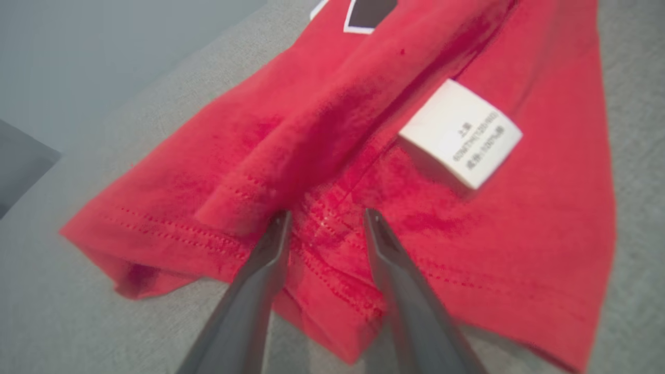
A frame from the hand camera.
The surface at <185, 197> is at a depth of 10.5 centimetres.
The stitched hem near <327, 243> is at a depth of 10.2 centimetres.
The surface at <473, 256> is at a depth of 8.7 centimetres.
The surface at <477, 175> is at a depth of 8.0 centimetres.
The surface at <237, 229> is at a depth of 9.6 centimetres.
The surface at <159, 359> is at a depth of 10.1 centimetres.
